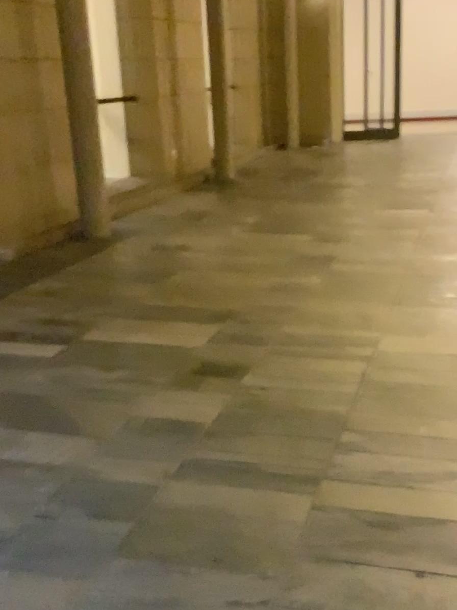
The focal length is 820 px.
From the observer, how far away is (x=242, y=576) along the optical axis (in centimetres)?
196

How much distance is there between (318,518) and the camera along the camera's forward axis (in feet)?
7.23

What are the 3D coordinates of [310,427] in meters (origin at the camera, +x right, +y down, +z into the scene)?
(0.28, 0.41, 2.76)

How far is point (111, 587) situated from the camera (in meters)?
1.95

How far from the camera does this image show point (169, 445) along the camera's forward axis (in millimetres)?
2683

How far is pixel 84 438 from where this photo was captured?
2765mm

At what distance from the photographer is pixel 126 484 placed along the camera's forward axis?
2.45 metres

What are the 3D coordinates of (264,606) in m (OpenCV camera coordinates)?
(0.08, 0.68, 1.85)

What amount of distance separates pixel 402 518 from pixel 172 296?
2304mm

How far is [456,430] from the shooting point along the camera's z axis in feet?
8.82

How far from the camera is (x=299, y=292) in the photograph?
4.25 metres

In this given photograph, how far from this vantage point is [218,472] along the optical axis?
8.18 feet

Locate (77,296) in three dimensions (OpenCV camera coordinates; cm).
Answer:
(-80, -4, 436)
